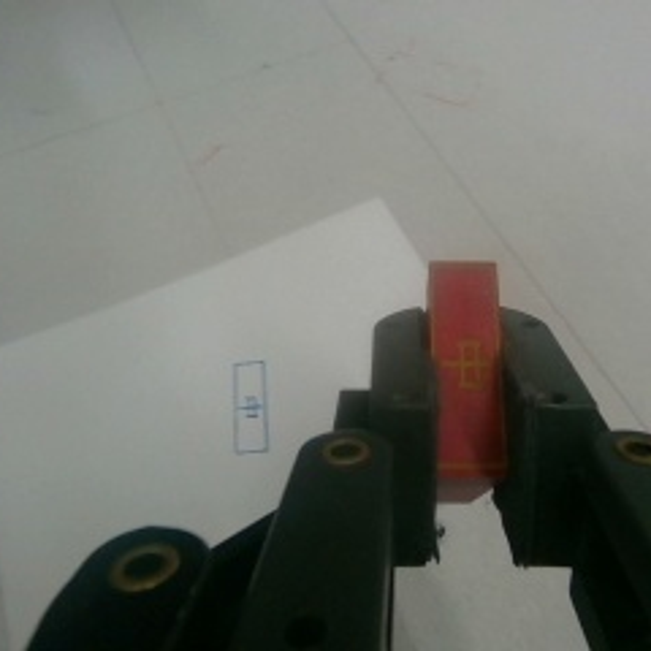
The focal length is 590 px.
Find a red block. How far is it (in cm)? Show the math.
Position in the image: (462, 280)
Edges: (461, 265), (474, 498)
Size in the image = sqrt((474 - 461)**2 + (498 - 265)**2) = 233 px
Physical size ~ 3.8 cm
Depth = focal length * physical size / size in the image = 590 * 3.8 / 233 = 9.6 cm
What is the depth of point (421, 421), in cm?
7.7
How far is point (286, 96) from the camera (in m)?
0.256
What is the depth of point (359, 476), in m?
0.067
